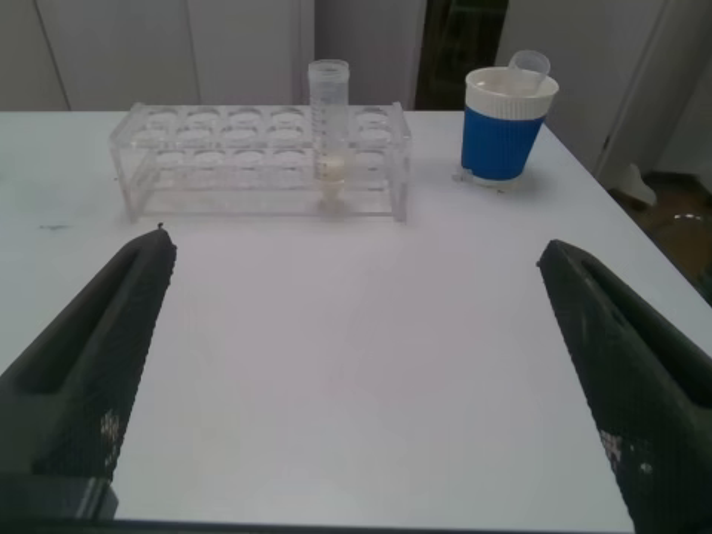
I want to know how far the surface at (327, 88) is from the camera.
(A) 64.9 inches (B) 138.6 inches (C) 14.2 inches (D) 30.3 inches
C
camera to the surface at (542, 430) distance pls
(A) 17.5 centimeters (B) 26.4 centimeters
B
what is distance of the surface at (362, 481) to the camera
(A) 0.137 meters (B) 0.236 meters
B
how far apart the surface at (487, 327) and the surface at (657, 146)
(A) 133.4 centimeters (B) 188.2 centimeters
B
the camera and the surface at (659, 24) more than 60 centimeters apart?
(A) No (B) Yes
B
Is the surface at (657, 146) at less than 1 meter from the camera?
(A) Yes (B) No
B
